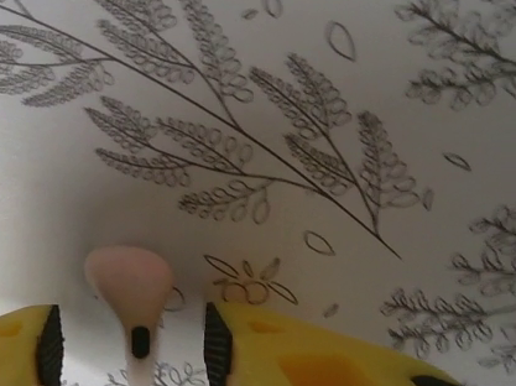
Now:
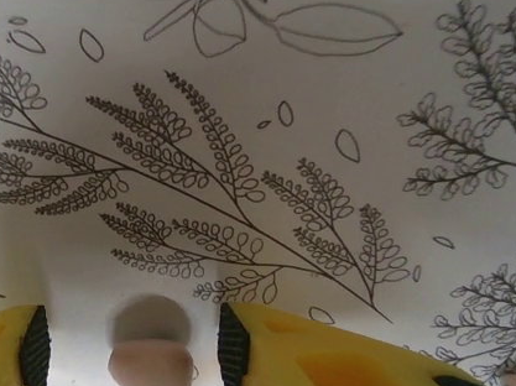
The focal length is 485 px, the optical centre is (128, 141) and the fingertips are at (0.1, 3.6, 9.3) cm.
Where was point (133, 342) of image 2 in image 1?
[110, 248]
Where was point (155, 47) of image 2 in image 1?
out of view
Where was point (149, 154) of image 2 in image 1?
[134, 44]
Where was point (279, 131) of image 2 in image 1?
[266, 23]
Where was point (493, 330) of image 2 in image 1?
out of view
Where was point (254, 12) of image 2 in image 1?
out of view
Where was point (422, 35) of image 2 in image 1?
out of view
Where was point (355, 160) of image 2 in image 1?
[350, 58]
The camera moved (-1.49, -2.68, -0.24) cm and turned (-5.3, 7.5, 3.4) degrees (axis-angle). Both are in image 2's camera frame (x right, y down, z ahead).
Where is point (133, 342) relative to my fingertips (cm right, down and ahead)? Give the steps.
In image 1: (110, 248)
Lens distortion: small
Corrected for the turn = (110, 248) rotated by (5.3, -7.5, -3.4) degrees = (52, 206)
Parallax in y = 206 − 342 = -136 px
Pixels from centre = 206 − 141 = 65 px
Depth = (focal length × move down − pixels from centre × move ahead) ÷ parallax = (485 × (-2.68) − 65 × (-0.24)) ÷ (-136) = (-1299.8 − (-15.6)) ÷ (-136) = -1284.2 ÷ (-136) = 9.4 cm
Right of the camera = (x − centre x) × depth ÷ focal length = (133 − 128) × 9.4 ÷ 485 = 0.1 cm
Down from the camera = (y − centre y) × depth ÷ focal length = (342 − 141) × 9.4 ÷ 485 = 3.9 cm
Offset = (right, down, depth) − fingertips = (0.1, 3.9, 9.4) − (0.1, 3.6, 9.3) = (0.0, 0.3, 0.1) cm
Between the fingers? yes
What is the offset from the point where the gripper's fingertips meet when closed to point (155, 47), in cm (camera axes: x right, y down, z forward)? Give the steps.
In image 1: out of view, so can't triangulate
Depth ≈ 7.8 cm
Right of the camera = (x − centre x) × depth ÷ focal length = (155 − 128) × 7.8 ÷ 485 = 0.4 cm
Down from the camera = (y − centre y) × depth ÷ focal length = (47 − 141) × 7.8 ÷ 485 = -1.5 cm
Offset = (right, down, depth) − fingertips = (0.4, -1.5, 7.8) − (0.1, 3.6, 9.3) = (0.3, -5.1, -1.5) cm
Between the fingers? no
